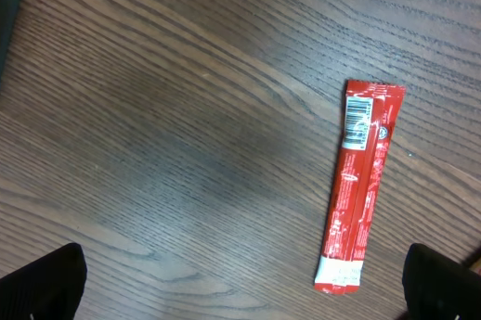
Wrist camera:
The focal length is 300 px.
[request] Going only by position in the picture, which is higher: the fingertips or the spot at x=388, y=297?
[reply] the fingertips
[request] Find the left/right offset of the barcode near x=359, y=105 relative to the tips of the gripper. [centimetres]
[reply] right by 7.6
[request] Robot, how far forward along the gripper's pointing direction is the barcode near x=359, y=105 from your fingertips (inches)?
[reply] 4.4
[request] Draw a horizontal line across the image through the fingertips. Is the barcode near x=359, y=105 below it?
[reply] no
